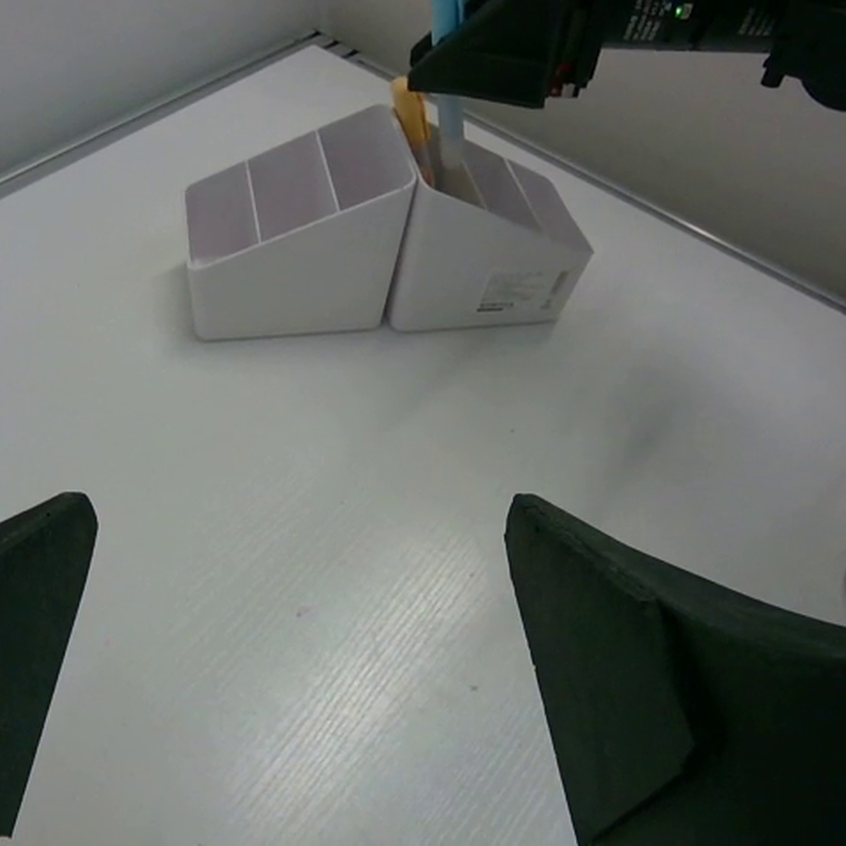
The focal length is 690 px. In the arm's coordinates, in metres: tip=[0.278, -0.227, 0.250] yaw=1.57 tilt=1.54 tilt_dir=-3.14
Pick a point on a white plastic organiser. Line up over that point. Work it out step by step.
White plastic organiser: pixel (293, 230)
Where the gripper would land: (279, 765)
Gap right in the picture ~ -0.005 m, after correcting for the viewing angle (in raw pixels, the point is right of the landing spot)
Gap up in the picture ~ 0.289 m
Picture right, in the arm's axes = (cos(yaw), sin(yaw)) = (cos(1.57), sin(1.57)) = (0.001, 1.000)
Picture up, in the arm's axes = (-sin(yaw), cos(yaw)) = (-1.000, 0.001)
Move = gap right * picture right + gap up * picture up = -0.005 * (0.001, 1.000) + 0.289 * (-1.000, 0.001) = (-0.289, -0.005) m
Target = tip + move = (0.278, -0.227) + (-0.289, -0.005) = (-0.011, -0.232) m
Distance to move = sqrt((-0.289)**2 + (-0.005)**2) = 0.289 m
Lined up to begin with (within 0.02 m)? 0.289 >= 0.02, so no
